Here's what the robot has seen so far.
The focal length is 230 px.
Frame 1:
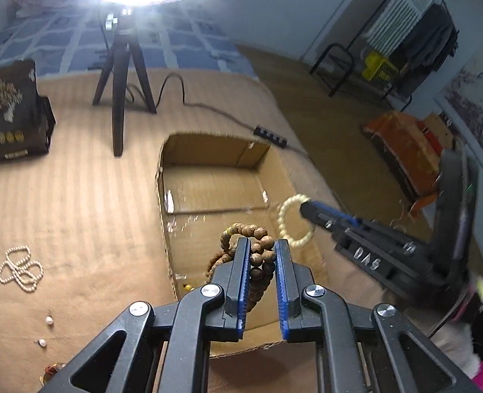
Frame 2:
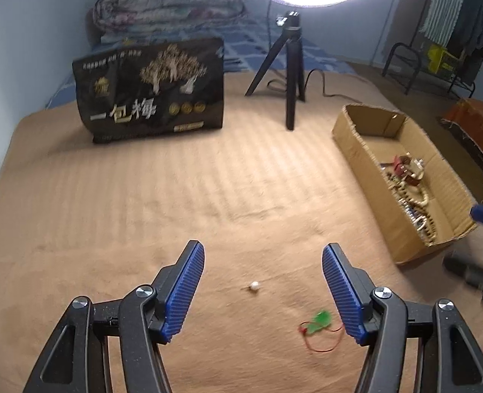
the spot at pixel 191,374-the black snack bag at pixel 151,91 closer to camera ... spot at pixel 191,374
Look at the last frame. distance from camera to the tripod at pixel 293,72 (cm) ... 34.5
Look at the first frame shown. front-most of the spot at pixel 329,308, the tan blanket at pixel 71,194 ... spot at pixel 329,308
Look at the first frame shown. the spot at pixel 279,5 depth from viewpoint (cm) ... 128.9
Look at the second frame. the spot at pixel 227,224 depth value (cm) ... 26.7
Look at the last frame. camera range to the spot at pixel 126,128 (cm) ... 32.8
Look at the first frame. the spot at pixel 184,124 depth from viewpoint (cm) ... 39.6
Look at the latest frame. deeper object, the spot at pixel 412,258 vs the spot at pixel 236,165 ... spot at pixel 236,165
